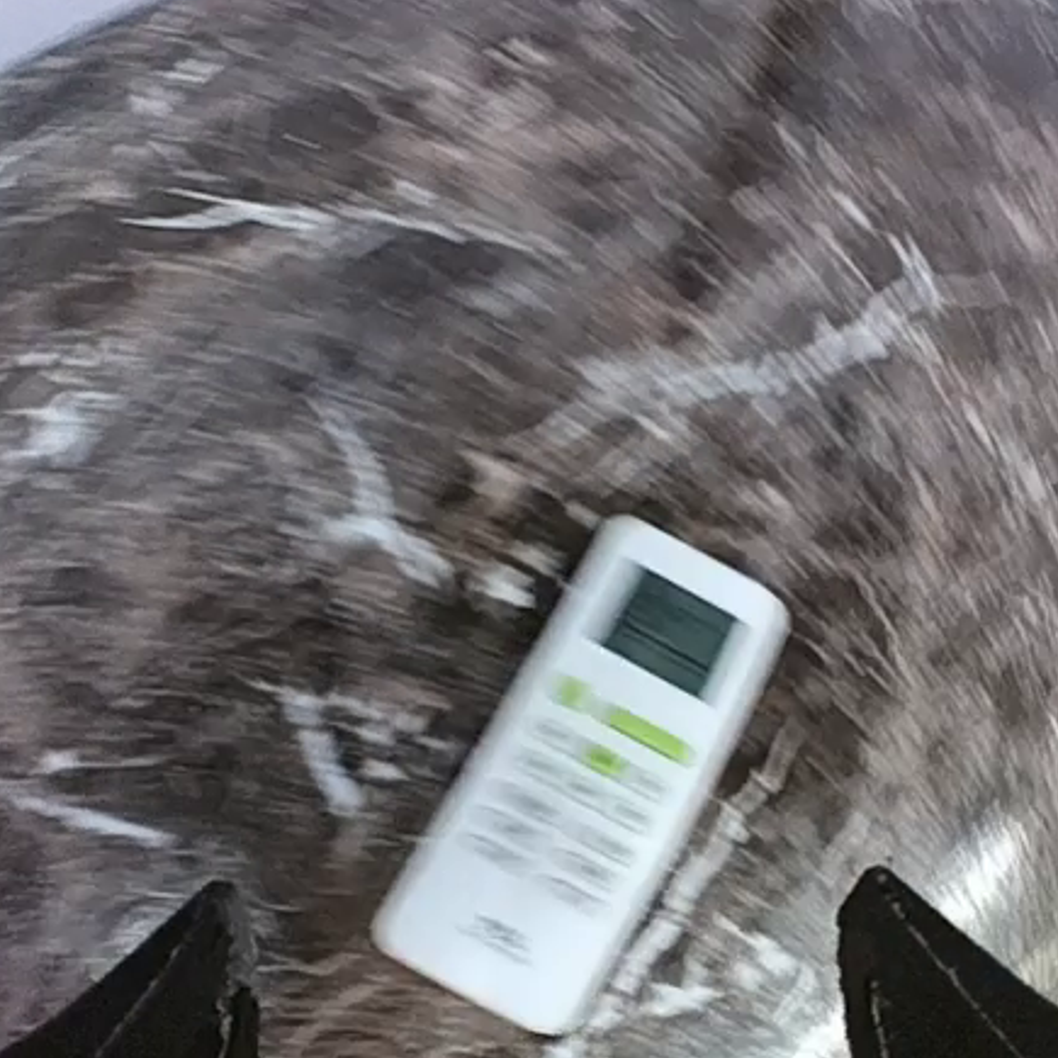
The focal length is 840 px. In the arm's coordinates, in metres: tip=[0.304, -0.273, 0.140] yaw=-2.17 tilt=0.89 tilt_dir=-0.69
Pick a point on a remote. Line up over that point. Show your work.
Remote: pixel (529, 884)
Where the gripper would land: (502, 901)
Error right in the picture ~ 0.007 m
Error up in the picture ~ 0.005 m
Picture right, in the arm's axes = (cos(yaw), sin(yaw)) = (cos(-2.17), sin(-2.17)) = (-0.564, -0.826)
Picture up, in the arm's axes = (-sin(yaw), cos(yaw)) = (0.826, -0.564)
Move = error right * picture right + error up * picture up = 0.007 * (-0.564, -0.826) + 0.005 * (0.826, -0.564) = (0.000, -0.009) m
New position = tip + move = (0.304, -0.273) + (0.000, -0.009) = (0.304, -0.282) m
Length of the move = sqrt(0.000**2 + (-0.009)**2) = 0.009 m
Lined up before the move (within 0.02 m)? 0.009 < 0.02, so yes
